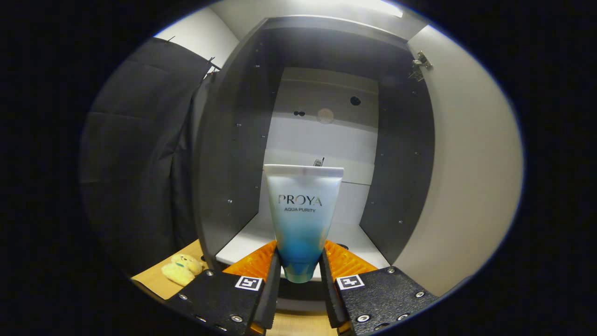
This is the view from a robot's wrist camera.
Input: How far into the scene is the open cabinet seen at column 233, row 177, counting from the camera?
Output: 27.8 centimetres
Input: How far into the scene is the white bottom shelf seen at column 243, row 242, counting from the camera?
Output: 28.3 centimetres
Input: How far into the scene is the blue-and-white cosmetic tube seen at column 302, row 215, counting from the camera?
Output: 8.8 centimetres
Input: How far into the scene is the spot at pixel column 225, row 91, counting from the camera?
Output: 18.0 centimetres
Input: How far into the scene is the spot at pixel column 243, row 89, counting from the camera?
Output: 23.0 centimetres
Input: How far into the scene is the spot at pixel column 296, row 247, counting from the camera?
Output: 9.6 centimetres
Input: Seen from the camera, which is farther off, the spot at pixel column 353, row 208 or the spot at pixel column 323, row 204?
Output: the spot at pixel column 353, row 208
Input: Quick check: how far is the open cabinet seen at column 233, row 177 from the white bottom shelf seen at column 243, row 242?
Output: 16.3 centimetres
